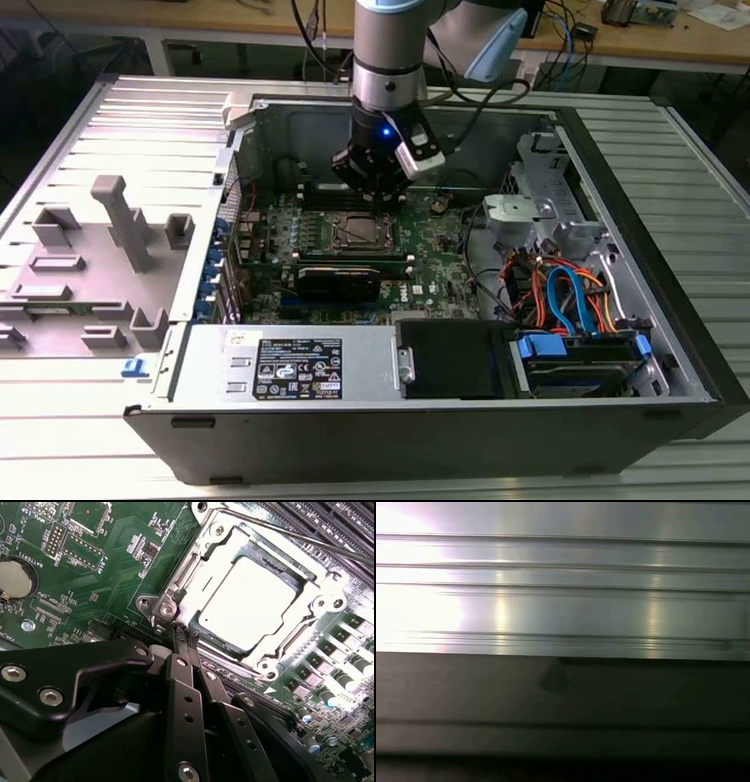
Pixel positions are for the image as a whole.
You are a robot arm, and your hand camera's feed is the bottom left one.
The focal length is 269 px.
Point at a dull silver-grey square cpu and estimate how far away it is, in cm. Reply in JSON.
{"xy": [248, 598], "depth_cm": 14.1}
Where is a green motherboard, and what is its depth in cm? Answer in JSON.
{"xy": [114, 557], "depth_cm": 13.9}
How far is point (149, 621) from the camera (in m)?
0.154
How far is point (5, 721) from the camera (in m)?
0.070
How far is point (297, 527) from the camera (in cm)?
13.0
